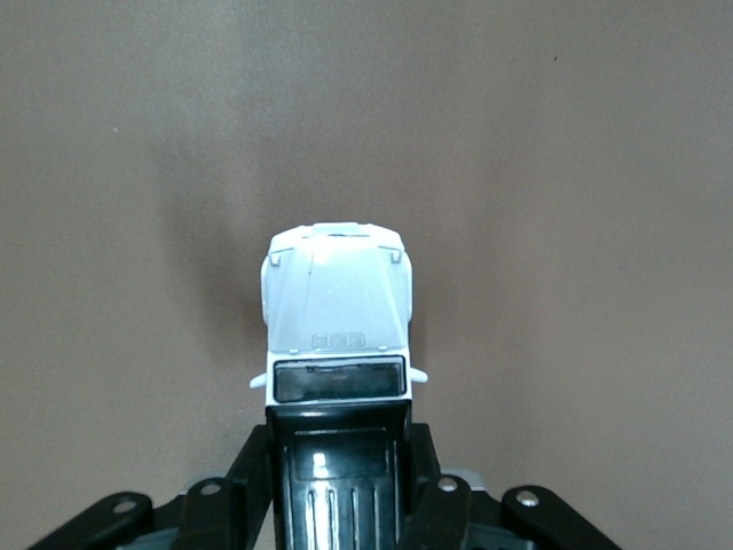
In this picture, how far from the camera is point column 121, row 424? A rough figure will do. 7 inches
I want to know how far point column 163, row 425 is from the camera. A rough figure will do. 7 inches
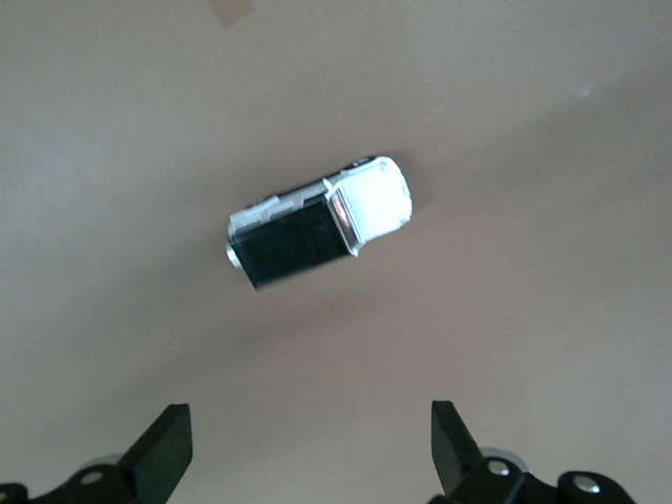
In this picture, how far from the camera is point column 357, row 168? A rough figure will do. 11 inches
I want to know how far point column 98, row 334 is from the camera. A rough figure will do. 14 inches
